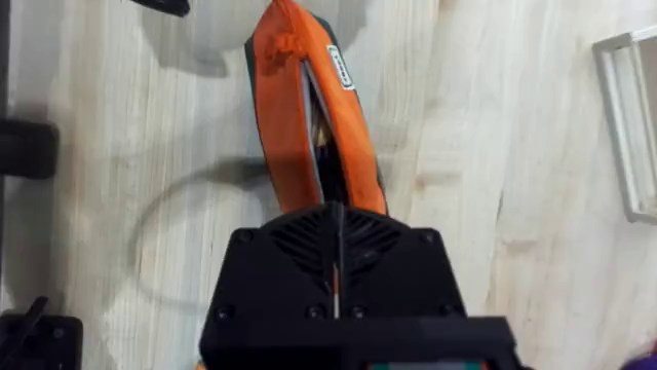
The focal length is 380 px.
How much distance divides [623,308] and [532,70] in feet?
0.901

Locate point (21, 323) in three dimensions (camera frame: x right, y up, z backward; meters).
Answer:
(-0.266, -0.122, -0.319)

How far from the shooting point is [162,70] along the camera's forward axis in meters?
0.326

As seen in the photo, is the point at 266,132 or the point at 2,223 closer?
the point at 266,132

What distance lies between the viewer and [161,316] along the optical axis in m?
0.348

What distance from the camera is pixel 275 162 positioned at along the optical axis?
29.0cm

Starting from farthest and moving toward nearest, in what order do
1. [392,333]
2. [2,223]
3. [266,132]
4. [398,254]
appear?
[2,223] > [266,132] > [398,254] > [392,333]

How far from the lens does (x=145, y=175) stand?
0.334m

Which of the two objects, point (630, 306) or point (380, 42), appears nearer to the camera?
point (380, 42)

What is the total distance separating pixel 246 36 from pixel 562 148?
1.059 feet

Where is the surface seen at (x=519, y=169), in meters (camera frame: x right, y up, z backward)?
(0.185, 0.010, -0.373)

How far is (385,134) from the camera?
35.4 centimetres

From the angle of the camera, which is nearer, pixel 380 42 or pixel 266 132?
pixel 266 132

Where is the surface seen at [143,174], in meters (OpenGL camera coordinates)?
(-0.169, 0.005, -0.333)

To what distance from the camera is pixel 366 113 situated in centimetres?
35.0

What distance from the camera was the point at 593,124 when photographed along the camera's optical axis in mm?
377

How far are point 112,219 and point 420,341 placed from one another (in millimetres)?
321

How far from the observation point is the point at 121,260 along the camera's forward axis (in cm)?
33.9

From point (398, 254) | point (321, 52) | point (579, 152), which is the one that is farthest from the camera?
point (579, 152)

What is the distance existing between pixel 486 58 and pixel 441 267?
0.905 feet

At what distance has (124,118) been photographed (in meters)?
0.327

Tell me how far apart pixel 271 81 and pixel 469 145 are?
0.665ft

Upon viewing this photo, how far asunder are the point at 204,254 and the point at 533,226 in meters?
0.324
